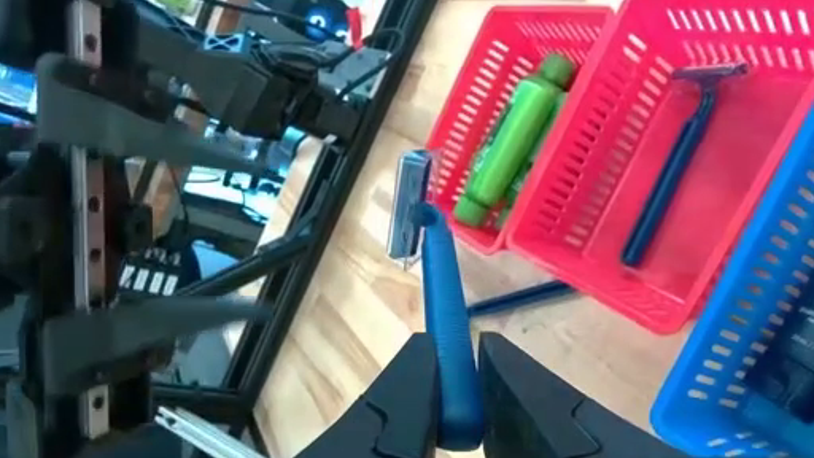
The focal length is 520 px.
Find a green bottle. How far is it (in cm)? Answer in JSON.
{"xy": [517, 134], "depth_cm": 32.4}
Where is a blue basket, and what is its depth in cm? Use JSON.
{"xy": [719, 353], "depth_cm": 21.1}
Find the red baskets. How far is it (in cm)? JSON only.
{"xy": [658, 134], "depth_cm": 30.0}
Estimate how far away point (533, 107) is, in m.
0.319
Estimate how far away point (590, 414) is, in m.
0.070
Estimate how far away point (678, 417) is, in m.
0.210
